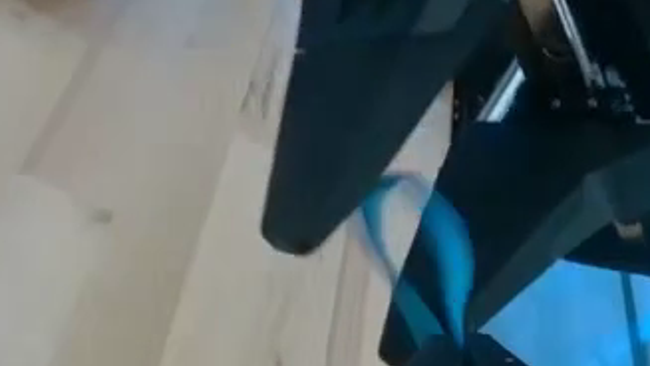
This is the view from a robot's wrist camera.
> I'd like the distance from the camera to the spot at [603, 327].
The depth is 212.2 cm.
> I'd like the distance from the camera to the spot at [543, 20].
The depth is 14.5 cm.
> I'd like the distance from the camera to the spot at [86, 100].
The depth is 37.6 cm.
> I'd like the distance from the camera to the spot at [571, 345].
The depth is 194.4 cm.
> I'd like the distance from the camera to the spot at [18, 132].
The depth is 34.3 cm.
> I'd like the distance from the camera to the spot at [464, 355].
The depth is 9.3 cm.
